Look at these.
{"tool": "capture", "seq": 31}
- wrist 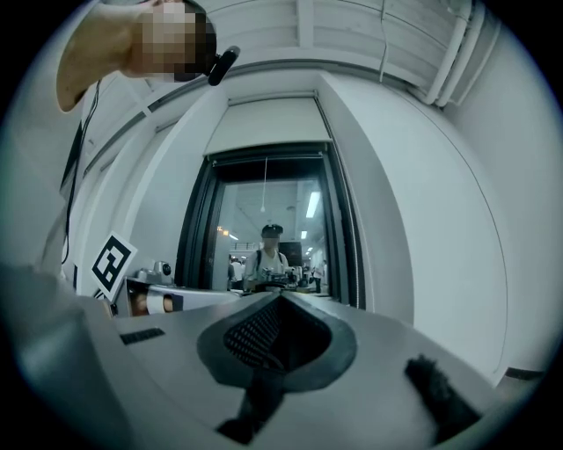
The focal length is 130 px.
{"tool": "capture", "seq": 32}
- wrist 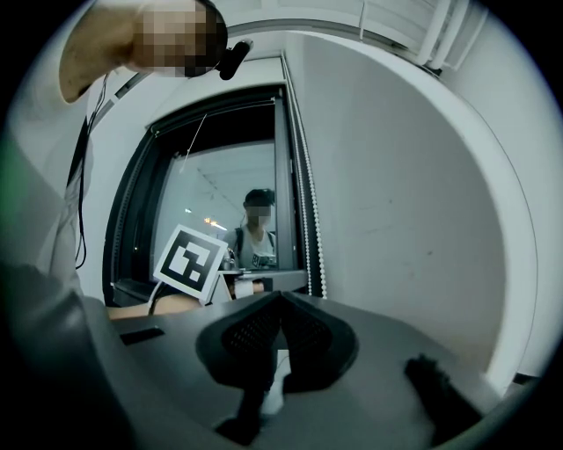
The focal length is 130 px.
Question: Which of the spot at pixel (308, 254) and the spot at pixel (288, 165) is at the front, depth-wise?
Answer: the spot at pixel (308, 254)

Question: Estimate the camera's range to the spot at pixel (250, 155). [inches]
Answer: 21.8 in

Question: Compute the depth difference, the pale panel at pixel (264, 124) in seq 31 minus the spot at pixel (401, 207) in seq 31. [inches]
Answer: 18.1 in

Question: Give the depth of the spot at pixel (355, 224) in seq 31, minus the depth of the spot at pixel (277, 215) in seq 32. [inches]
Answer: 7.3 in

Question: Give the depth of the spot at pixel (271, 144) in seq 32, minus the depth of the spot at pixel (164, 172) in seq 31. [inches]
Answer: 6.0 in

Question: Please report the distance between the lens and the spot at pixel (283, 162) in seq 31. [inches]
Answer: 27.5 in

